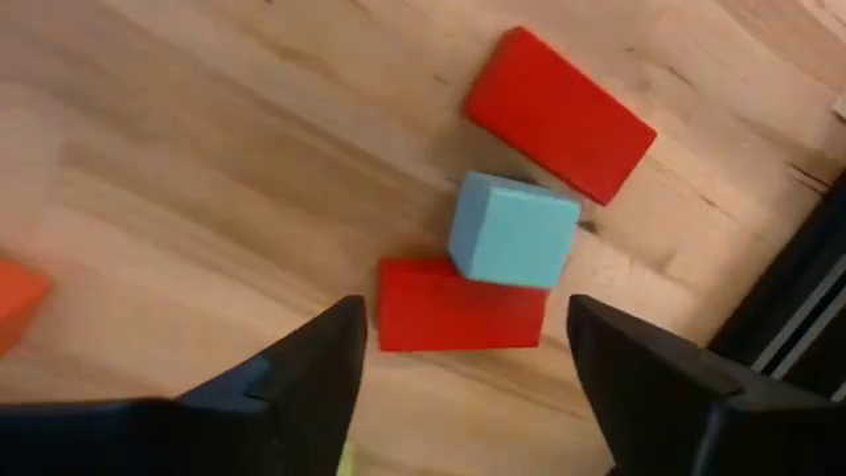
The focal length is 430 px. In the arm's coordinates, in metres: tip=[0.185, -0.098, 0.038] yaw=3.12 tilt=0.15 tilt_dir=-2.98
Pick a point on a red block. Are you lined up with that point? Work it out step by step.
Red block: pixel (536, 101)
Spot straight below the gripper: (444, 249)
Gap right in the picture ≈ 0.029 m
Gap up in the picture ≈ 0.051 m
Picture right, in the arm's axes = (cos(yaw), sin(yaw)) = (cos(3.12), sin(3.12)) = (-1.000, 0.022)
Picture up, in the arm's axes = (-sin(yaw), cos(yaw)) = (-0.022, -1.000)
Move = gap right × picture right + gap up × picture up = 0.029 × (-1.000, 0.022) + 0.051 × (-0.022, -1.000) = (-0.030, -0.050) m
New position = tip + move = (0.185, -0.098) + (-0.030, -0.050) = (0.155, -0.148) m
Distance to move = √((-0.030)² + (-0.050)²) = 0.058 m
Lined up (within 0.02 m)? 0.058 ≥ 0.02, so no
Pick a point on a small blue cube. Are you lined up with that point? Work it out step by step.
Small blue cube: pixel (516, 220)
Spot straight below the gripper: (444, 249)
Gap right in the picture ≈ 0.020 m
Gap up in the picture ≈ 0.015 m
Picture right, in the arm's axes = (cos(yaw), sin(yaw)) = (cos(3.12), sin(3.12)) = (-1.000, 0.022)
Picture up, in the arm's axes = (-sin(yaw), cos(yaw)) = (-0.022, -1.000)
Move = gap right × picture right + gap up × picture up = 0.020 × (-1.000, 0.022) + 0.015 × (-0.022, -1.000) = (-0.020, -0.015) m
New position = tip + move = (0.185, -0.098) + (-0.020, -0.015) = (0.165, -0.113) m
Distance to move = √((-0.020)² + (-0.015)²) = 0.025 m
Lined up (within 0.02 m)? 0.025 ≥ 0.02, so no
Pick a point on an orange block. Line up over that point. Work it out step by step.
Orange block: pixel (24, 286)
Spot straight below the gripper: (444, 249)
Gap right in the picture ≈ -0.135 m
Gap up in the picture ≈ -0.006 m
Picture right, in the arm's axes = (cos(yaw), sin(yaw)) = (cos(3.12), sin(3.12)) = (-1.000, 0.022)
Picture up, in the arm's axes = (-sin(yaw), cos(yaw)) = (-0.022, -1.000)
Move = gap right × picture right + gap up × picture up = -0.135 × (-1.000, 0.022) + (-0.006) × (-0.022, -1.000) = (0.135, 0.003) m
New position = tip + move = (0.185, -0.098) + (0.135, 0.003) = (0.320, -0.095) m
Distance to move = √(0.135² + 0.003²) = 0.135 m
Lined up already (within 0.02 m)? 0.135 ≥ 0.02, so no
